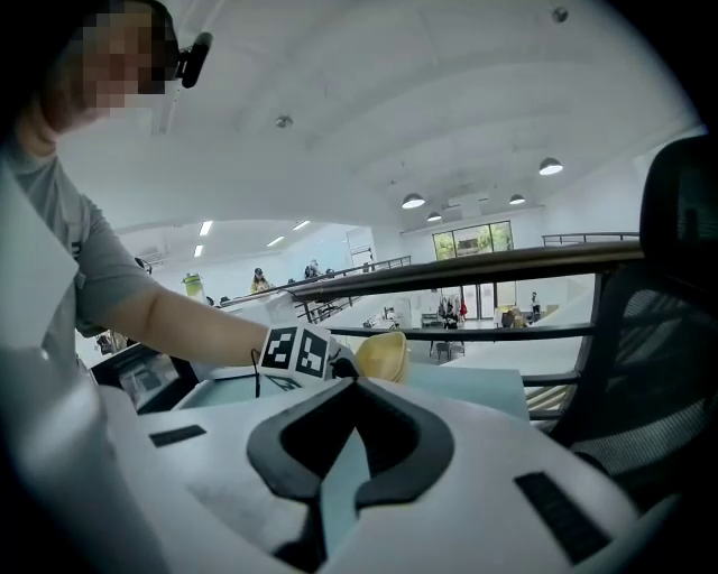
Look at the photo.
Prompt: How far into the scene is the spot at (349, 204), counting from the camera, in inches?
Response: Maybe 152.7 inches.

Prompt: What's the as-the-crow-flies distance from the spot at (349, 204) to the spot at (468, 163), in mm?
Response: About 3303 millimeters, straight-line.

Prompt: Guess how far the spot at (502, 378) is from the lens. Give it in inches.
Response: Close to 11.5 inches.

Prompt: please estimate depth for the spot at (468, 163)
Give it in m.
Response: Its depth is about 3.273 meters.

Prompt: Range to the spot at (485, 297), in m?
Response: It's roughly 5.815 meters from the lens.

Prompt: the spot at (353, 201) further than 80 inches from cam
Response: yep

